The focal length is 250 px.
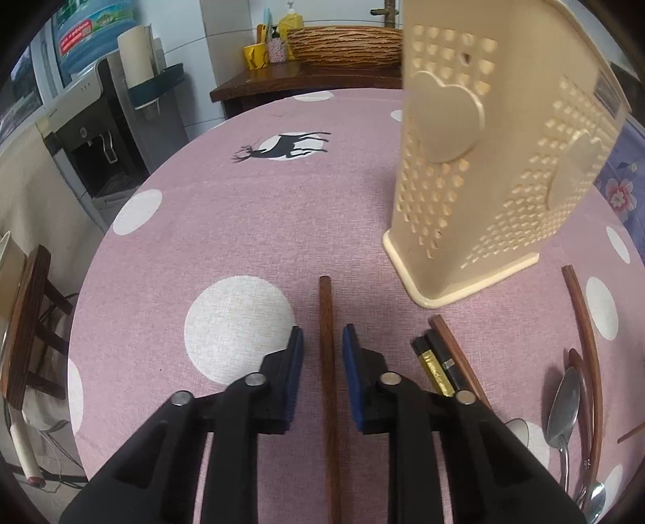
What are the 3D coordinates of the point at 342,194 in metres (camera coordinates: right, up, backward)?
(0.016, 0.062, -0.194)

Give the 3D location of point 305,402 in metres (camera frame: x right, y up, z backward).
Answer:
(-0.009, -0.066, -0.111)

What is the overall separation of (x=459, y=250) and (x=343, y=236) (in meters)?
0.088

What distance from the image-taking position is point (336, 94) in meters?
0.357

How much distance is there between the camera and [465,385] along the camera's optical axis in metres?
0.103

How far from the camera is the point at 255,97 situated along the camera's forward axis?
1.807ft

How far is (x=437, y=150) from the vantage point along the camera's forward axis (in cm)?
7.9

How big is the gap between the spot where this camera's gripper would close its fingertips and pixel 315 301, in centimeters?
2.1

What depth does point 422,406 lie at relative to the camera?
63mm

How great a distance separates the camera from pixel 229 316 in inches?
5.46

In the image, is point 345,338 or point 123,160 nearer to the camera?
point 345,338

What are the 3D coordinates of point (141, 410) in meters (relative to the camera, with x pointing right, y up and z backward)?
(-0.112, -0.086, -0.103)

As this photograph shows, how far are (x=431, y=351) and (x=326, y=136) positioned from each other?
0.246m

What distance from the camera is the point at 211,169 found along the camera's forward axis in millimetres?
234

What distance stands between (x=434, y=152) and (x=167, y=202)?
23.8cm

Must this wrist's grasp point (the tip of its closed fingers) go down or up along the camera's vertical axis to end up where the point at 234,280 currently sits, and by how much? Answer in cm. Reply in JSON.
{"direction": "up", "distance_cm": 2.8}

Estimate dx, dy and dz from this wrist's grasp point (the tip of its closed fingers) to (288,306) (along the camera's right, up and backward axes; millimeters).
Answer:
(-20, 14, -11)

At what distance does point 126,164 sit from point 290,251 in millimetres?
678

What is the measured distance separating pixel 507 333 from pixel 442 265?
74 mm

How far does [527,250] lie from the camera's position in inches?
4.78

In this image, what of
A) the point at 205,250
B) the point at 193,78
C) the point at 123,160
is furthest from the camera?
the point at 193,78

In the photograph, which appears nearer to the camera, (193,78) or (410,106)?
(410,106)

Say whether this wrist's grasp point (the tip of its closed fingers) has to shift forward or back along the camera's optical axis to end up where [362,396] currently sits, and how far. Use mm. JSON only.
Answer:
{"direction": "back", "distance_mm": 57}

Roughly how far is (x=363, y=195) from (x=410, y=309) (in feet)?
0.335

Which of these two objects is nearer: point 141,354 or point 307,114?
point 141,354

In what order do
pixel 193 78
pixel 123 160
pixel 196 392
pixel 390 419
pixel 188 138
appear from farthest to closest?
1. pixel 188 138
2. pixel 193 78
3. pixel 123 160
4. pixel 196 392
5. pixel 390 419

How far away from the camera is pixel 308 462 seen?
0.304 ft
